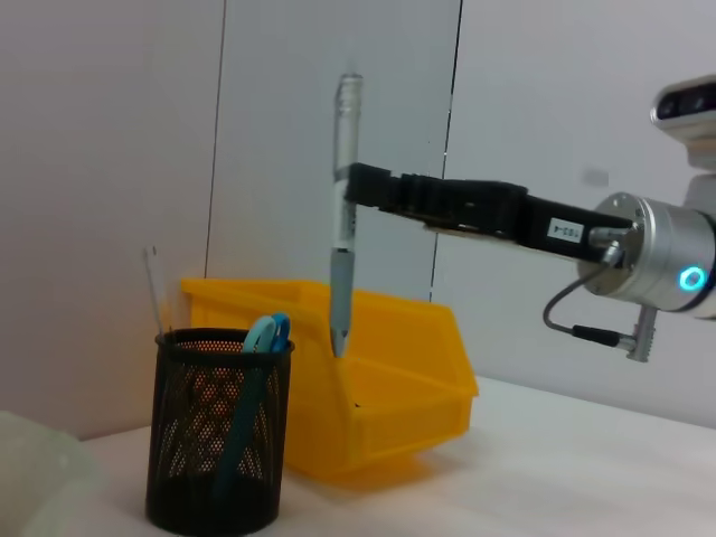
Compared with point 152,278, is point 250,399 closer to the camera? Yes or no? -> Yes
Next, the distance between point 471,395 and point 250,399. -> Around 206 mm
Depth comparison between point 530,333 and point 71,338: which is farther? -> Point 530,333
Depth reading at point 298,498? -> Around 450 mm
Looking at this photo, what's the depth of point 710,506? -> Around 507 mm
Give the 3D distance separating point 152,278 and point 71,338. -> Around 81 mm
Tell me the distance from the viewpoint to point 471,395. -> Around 523 mm
